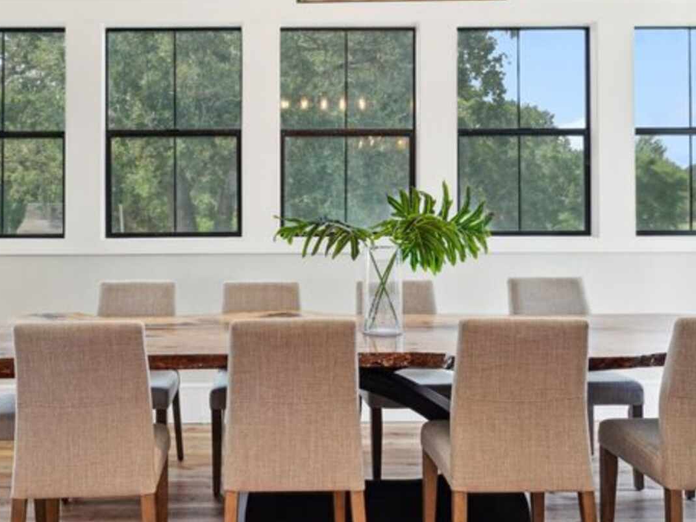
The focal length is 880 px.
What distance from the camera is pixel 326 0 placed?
134 inches

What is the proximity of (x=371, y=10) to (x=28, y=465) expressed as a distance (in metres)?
3.25

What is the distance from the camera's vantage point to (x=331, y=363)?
101 inches

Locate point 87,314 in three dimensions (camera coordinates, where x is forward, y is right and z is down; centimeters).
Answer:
(396, -120, 24)

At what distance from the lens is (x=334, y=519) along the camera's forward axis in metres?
3.19

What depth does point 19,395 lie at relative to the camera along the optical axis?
2423 mm

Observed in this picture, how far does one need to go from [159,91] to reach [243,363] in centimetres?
270

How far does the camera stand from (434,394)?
3241 mm

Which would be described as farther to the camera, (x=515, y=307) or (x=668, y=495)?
(x=515, y=307)

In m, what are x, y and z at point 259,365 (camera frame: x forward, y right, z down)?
(2.55, -0.27, 0.30)

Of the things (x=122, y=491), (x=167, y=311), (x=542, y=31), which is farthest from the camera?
(x=542, y=31)

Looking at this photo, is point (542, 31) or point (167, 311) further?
point (542, 31)

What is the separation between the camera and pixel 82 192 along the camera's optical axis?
473 centimetres

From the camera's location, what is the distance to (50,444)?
2479 millimetres

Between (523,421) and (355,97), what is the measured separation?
2.72 metres

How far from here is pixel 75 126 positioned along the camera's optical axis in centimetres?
469

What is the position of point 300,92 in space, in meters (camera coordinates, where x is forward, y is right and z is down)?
(4.89, -0.28, -0.96)

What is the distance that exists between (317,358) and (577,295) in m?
1.90

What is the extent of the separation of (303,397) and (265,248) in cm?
236

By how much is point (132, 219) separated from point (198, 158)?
0.51 m

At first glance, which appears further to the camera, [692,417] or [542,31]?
[542,31]

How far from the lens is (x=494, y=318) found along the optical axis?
2.64 metres

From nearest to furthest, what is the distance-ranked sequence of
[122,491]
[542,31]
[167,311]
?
[122,491], [167,311], [542,31]
